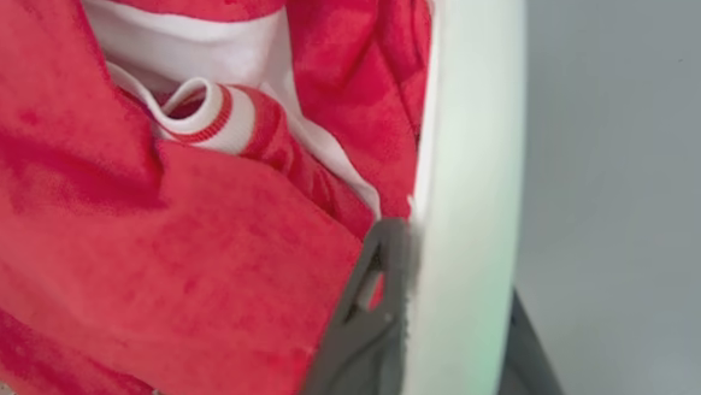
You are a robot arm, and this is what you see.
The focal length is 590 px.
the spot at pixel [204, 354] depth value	7.1 in
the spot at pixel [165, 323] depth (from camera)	6.9 in
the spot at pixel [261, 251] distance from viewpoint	7.0 in
